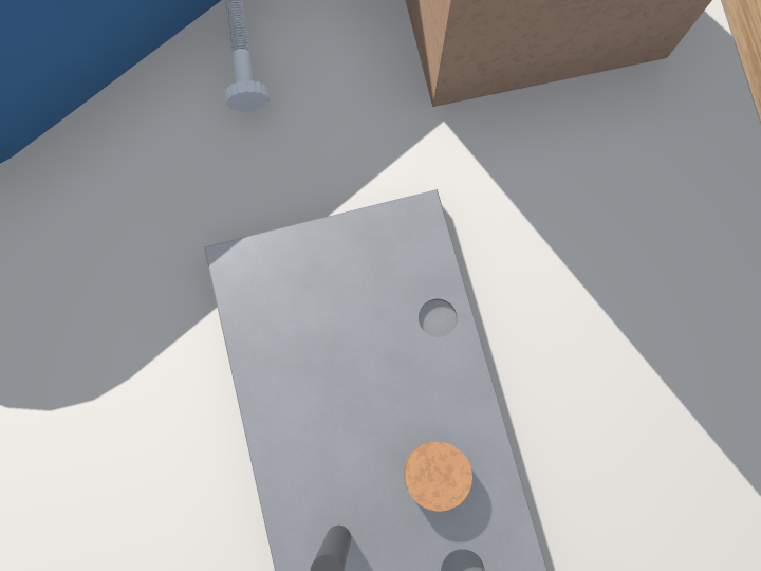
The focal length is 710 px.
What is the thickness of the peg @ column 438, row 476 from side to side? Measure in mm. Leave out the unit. 26
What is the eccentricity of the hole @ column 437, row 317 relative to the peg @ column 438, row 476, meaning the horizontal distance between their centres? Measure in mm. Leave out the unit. 64
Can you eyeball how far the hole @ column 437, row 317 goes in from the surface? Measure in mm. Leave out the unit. 3
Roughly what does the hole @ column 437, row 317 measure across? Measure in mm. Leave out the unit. 16
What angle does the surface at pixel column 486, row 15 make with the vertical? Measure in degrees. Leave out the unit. 0
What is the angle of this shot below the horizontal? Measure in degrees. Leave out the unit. 79
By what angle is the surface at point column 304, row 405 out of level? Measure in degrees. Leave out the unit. 0
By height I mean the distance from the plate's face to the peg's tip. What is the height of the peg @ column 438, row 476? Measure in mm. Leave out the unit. 12
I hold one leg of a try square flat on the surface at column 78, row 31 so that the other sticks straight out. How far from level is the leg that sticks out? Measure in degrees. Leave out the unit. 0
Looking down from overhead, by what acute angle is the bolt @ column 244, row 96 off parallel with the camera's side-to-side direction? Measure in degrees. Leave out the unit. 81
